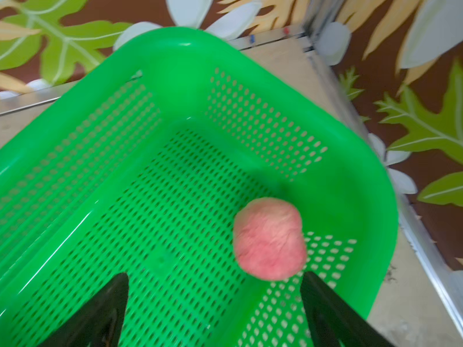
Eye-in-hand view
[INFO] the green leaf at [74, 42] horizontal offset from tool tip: 18.4 cm left
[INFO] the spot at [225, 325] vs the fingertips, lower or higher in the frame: lower
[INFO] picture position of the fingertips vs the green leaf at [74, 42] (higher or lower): lower
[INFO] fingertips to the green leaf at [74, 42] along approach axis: 23.3 cm
